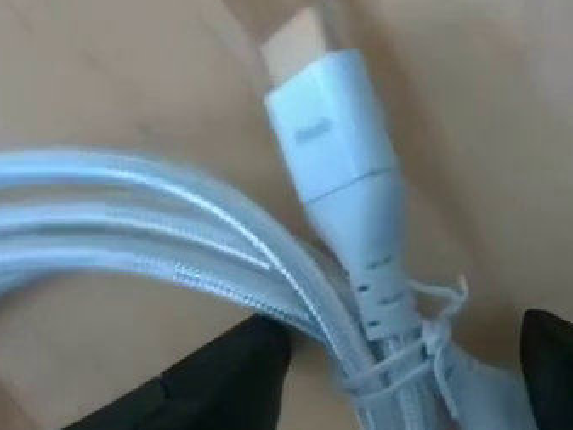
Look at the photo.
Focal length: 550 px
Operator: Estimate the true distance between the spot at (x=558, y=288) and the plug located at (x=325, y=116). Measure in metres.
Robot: ~0.061 meters
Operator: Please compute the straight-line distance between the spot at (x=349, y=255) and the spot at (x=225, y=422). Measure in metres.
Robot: ~0.032 meters
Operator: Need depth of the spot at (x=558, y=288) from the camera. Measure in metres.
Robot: That's 0.107 meters.
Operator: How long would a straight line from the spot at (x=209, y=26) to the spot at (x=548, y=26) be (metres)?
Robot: roughly 0.069 meters
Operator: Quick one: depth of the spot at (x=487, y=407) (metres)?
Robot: Somewhere near 0.092 meters.
